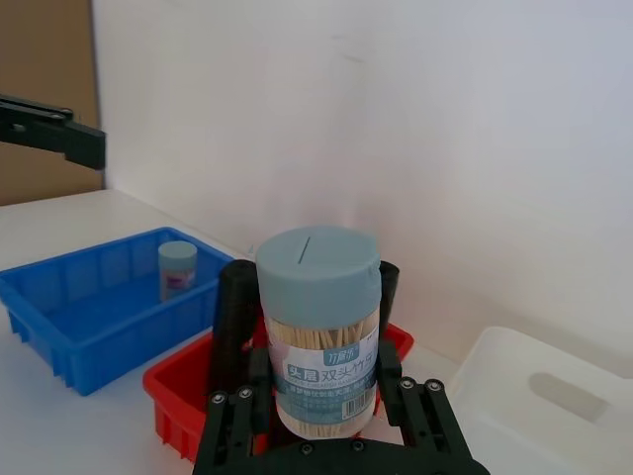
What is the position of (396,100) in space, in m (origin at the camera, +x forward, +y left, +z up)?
(0.475, -0.099, 0.168)

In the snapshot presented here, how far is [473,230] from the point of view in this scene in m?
0.468

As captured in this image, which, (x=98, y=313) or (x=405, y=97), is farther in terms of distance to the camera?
(x=98, y=313)

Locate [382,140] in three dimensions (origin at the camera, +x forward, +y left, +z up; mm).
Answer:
(501, -87, 126)

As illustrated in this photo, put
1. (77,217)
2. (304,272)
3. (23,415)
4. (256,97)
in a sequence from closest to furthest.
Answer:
(304,272) < (23,415) < (256,97) < (77,217)

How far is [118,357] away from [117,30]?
2.024 feet

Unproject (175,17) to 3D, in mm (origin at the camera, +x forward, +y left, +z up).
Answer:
(630, 227, 360)

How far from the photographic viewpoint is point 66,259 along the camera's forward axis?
48.0 centimetres

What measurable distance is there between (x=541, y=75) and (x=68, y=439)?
22.29 inches

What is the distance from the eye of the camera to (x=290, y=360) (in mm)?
139

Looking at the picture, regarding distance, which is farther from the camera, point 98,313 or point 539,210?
point 98,313

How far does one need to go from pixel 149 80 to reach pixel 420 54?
1.654 feet

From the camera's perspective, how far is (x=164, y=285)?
1.709 ft

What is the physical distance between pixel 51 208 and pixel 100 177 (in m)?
0.146

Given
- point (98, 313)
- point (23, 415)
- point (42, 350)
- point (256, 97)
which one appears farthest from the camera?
point (256, 97)

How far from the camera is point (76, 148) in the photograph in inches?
7.59

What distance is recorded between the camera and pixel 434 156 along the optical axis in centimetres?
46.9

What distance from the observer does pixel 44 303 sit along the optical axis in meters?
0.467

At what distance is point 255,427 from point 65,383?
1.153 ft

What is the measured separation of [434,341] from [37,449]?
18.06 inches

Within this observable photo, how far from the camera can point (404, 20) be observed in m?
0.443

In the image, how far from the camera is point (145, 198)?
82.7 cm

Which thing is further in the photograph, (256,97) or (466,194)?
(256,97)
